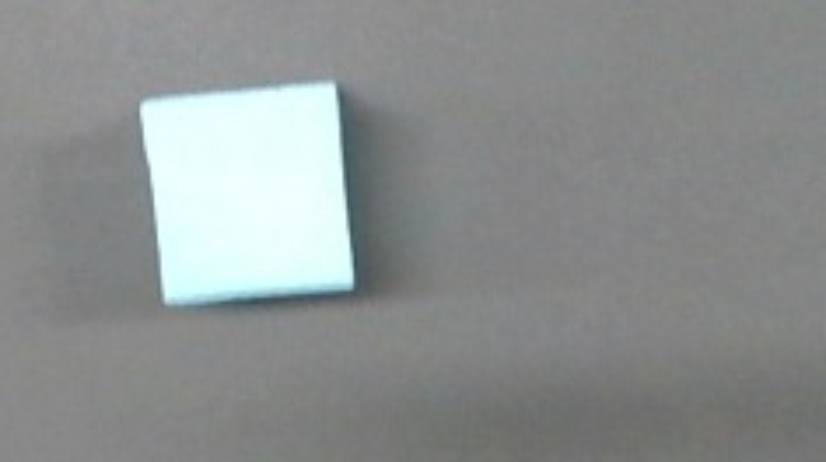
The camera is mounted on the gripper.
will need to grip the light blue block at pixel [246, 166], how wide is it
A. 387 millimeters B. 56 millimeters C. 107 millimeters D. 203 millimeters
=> B. 56 millimeters
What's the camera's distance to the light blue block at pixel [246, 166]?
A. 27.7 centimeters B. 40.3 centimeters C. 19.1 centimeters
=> B. 40.3 centimeters
